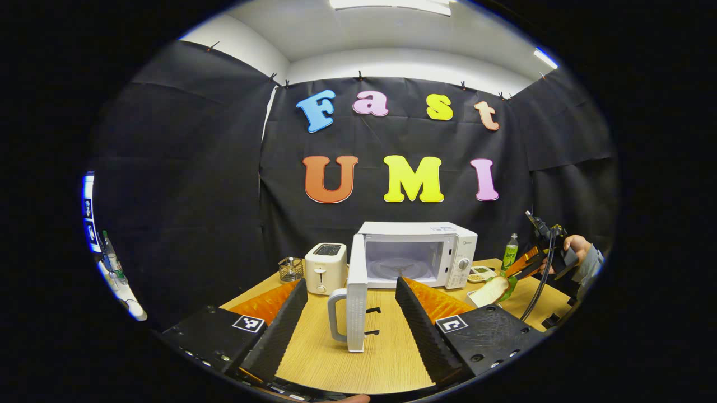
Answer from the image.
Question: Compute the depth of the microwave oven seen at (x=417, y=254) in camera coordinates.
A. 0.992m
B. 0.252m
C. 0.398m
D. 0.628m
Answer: D

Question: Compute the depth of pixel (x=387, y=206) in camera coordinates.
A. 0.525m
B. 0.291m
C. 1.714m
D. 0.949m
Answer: D

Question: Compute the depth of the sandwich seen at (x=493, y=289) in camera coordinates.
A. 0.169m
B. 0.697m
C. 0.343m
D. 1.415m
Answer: C

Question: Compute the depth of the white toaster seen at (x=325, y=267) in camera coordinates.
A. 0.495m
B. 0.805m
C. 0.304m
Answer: A

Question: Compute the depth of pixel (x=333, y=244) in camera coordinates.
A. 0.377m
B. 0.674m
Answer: B

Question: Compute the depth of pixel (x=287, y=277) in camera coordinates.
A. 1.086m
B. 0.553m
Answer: B

